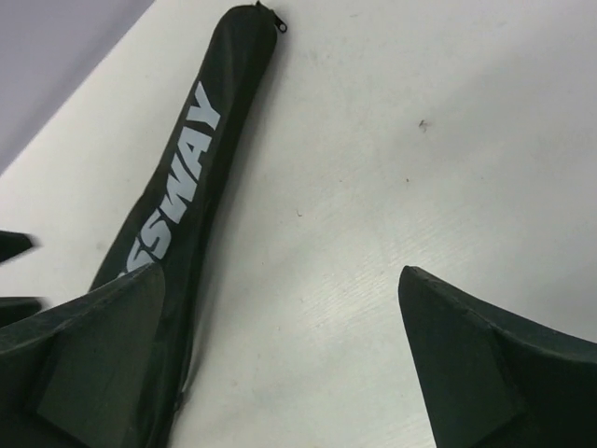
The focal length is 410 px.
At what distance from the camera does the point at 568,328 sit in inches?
11.56

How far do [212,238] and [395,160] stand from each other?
22.2 centimetres

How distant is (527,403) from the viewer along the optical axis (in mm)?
71

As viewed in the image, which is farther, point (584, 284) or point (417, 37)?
point (417, 37)

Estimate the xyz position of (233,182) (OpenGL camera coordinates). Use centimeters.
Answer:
(-7.3, 4.7, -45.5)

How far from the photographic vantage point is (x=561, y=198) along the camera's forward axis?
0.998 feet

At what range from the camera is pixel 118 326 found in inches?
4.15

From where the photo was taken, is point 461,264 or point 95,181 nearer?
point 461,264

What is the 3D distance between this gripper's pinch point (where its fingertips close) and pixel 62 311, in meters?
0.07

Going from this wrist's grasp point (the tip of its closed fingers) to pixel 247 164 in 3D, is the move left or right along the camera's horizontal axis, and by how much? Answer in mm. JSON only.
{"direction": "left", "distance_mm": 50}

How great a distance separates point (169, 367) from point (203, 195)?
0.648 feet

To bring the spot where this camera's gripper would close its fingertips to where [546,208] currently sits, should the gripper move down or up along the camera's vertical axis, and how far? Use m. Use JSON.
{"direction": "up", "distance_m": 0.030}

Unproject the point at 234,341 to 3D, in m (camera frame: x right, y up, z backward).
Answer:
(-0.069, -0.126, -0.434)

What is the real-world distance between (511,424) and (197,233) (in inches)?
15.74

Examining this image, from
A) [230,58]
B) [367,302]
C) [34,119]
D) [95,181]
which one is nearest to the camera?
[367,302]

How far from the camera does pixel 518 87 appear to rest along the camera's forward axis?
1.070 ft

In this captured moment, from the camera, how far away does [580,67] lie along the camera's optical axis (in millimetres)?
307

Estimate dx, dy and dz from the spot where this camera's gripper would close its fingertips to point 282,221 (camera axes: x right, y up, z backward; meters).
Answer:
(-0.010, 0.020, -0.271)

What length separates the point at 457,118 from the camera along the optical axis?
1.135 ft

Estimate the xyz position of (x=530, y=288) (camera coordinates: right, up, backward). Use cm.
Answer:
(17.5, -4.9, -30.8)

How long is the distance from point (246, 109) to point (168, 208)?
5.69 inches

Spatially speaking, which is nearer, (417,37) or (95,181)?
(417,37)

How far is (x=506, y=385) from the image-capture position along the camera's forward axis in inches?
3.06

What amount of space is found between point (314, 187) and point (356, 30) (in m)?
0.16

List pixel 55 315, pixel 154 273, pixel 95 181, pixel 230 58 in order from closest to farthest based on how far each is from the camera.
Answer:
pixel 55 315
pixel 154 273
pixel 230 58
pixel 95 181

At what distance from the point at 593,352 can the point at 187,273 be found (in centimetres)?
41.3

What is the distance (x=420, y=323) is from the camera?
0.13m
